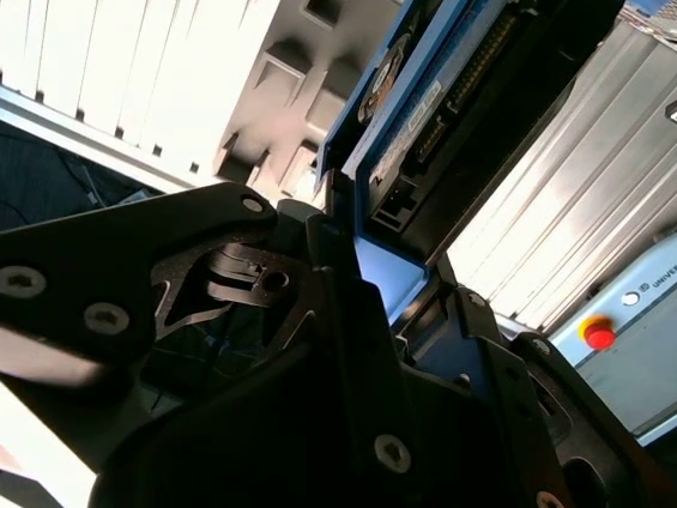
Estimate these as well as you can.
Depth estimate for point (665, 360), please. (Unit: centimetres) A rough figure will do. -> 53 centimeters or so.
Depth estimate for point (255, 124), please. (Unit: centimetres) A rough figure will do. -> 45 centimeters or so.
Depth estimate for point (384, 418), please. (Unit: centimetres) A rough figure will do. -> 7 centimeters or so.
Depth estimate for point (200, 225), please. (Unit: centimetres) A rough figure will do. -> 9 centimeters or so.
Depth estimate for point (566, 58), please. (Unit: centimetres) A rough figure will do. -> 11 centimeters or so.
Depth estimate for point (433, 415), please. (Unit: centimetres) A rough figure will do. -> 8 centimeters or so.
